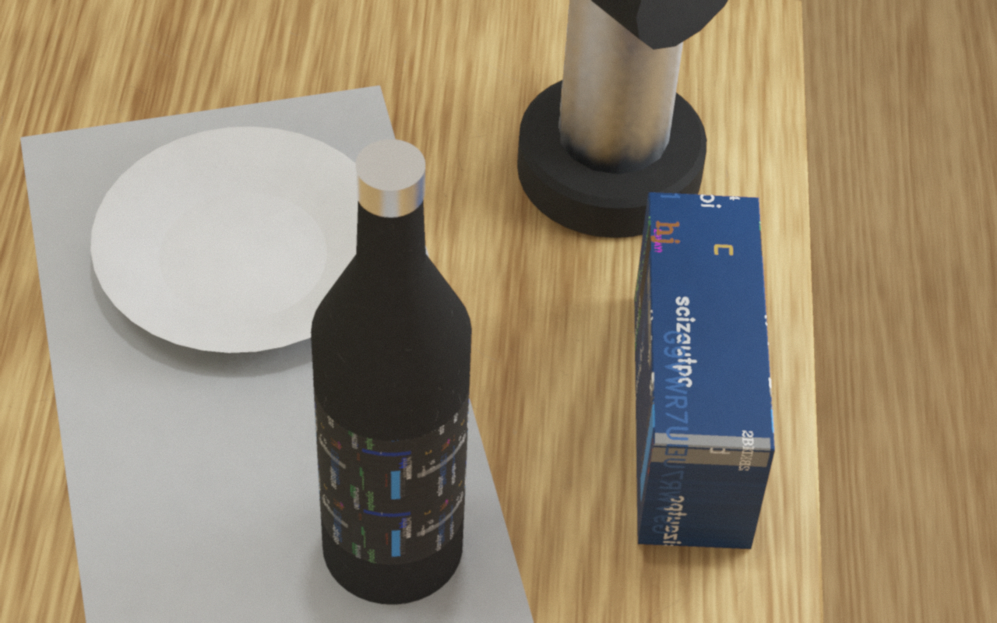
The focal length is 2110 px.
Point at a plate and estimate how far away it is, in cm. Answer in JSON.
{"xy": [227, 237], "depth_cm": 126.3}
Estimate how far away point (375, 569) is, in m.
1.09
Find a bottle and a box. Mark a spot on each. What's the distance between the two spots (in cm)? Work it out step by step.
Bottle: at (391, 395), depth: about 96.8 cm
Box: at (701, 372), depth: about 109.9 cm
Gap in the image plane: about 15.5 cm
Depth gap = 109.9 - 96.8 = 13.1 cm
Distance = sqrt(gap in the image plane^2 + depth gap^2) = sqrt(15.5^2 + 13.1^2) = 20.3 cm
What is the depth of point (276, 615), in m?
1.11
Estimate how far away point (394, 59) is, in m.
1.37
